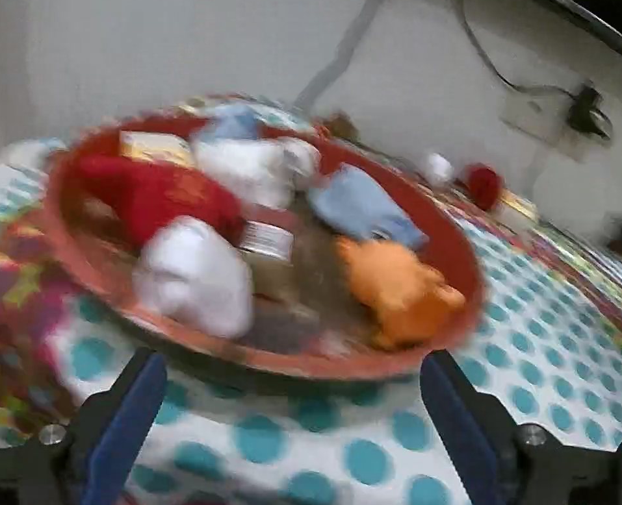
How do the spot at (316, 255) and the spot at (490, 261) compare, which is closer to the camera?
spot at (316, 255)
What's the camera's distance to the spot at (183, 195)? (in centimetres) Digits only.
22.9
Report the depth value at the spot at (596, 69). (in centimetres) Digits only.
46.2
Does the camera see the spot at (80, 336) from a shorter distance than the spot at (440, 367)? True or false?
false
